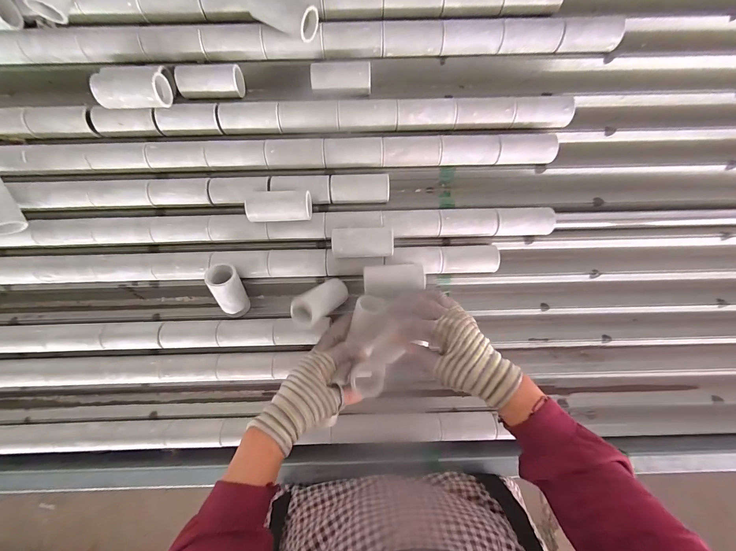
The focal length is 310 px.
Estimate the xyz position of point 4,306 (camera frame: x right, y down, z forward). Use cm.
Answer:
(-56.5, 4.9, 48.5)

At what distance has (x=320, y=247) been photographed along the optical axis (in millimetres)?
469

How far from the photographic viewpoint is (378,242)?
1.391 feet

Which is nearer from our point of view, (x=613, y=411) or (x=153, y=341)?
(x=153, y=341)

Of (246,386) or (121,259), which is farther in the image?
(246,386)

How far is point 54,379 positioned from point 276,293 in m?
0.336

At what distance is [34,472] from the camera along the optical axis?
0.460 metres

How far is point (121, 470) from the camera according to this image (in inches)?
18.06

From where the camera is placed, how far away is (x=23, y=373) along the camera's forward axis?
1.479ft

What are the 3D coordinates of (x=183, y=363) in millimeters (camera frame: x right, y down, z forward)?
(-271, 129, 458)

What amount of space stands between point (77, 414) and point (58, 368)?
0.103 m

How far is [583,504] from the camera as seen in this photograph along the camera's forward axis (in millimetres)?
267

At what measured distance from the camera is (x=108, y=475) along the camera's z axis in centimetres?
45.2

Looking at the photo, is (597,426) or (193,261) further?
(597,426)

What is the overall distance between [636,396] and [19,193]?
96.6cm

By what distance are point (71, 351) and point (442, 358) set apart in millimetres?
525

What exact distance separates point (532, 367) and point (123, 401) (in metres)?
0.653

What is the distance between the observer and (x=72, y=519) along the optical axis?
3.764 feet

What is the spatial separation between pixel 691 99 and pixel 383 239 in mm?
505

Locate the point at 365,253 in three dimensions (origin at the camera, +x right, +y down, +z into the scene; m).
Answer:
(-0.003, -0.030, 0.427)

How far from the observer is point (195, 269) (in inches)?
17.47
